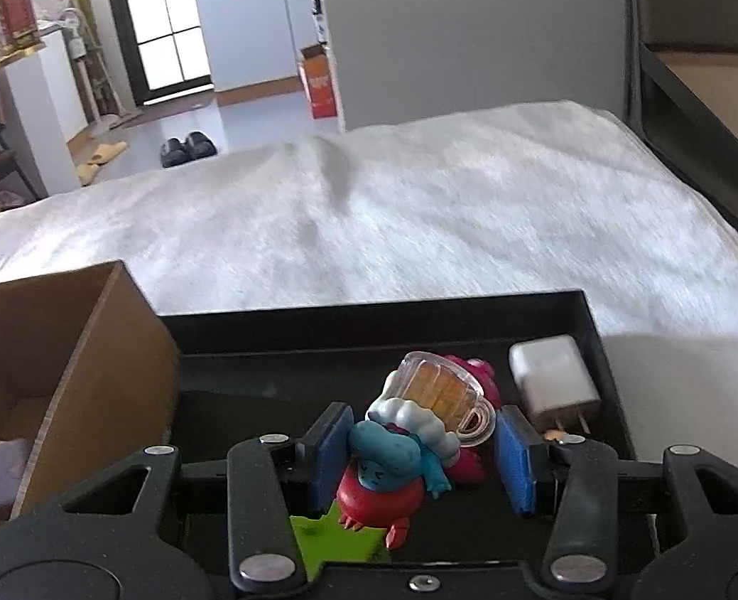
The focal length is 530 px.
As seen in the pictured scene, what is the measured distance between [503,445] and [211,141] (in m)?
2.02

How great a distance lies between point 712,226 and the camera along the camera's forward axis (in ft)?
1.08

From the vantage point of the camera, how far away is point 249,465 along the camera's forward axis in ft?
0.28

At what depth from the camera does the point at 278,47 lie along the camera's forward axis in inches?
91.86

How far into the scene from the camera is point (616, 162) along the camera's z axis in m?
0.44

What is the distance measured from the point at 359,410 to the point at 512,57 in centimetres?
136.0

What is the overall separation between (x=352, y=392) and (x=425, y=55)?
129.7cm

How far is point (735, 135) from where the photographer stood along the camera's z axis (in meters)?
0.39

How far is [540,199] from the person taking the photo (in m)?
0.42

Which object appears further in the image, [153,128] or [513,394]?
[153,128]

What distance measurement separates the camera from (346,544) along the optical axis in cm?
16.9

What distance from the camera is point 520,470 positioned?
0.10m

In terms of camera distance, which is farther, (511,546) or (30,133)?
(30,133)

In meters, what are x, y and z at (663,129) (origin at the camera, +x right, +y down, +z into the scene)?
(0.353, -0.208, 0.547)

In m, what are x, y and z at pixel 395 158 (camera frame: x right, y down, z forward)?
(0.026, -0.146, 0.533)

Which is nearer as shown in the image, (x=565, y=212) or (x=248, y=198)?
(x=565, y=212)

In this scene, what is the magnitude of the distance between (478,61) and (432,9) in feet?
0.66

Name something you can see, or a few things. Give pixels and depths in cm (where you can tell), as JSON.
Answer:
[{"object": "clear orange mug", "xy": [440, 393]}, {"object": "white charger", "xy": [552, 389], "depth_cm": 23.6}, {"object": "black tray", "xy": [382, 328], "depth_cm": 29.7}]
